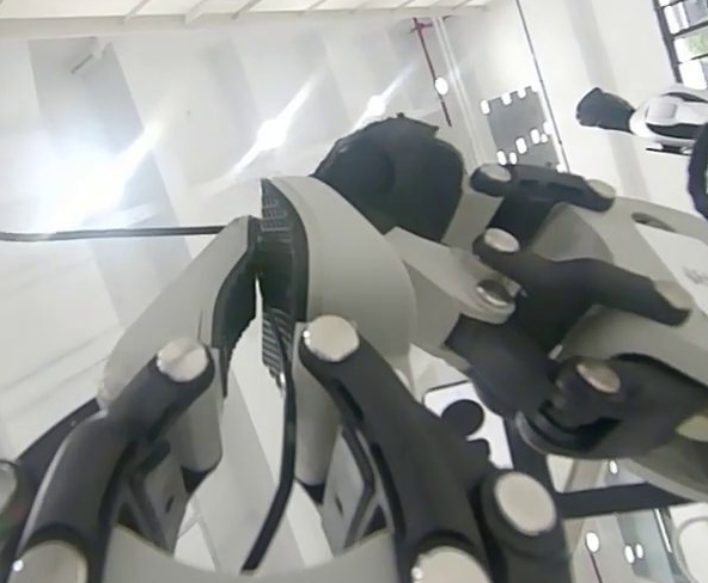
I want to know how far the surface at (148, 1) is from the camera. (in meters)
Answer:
I'd say 5.694 meters.
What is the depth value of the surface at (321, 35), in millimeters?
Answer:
Estimated at 8250 millimeters.
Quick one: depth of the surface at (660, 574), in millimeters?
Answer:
8353 millimeters from the camera.
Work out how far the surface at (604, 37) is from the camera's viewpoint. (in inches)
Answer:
354.7 inches, roughly.
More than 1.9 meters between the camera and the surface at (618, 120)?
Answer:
Yes.
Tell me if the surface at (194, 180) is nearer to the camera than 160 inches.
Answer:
No.
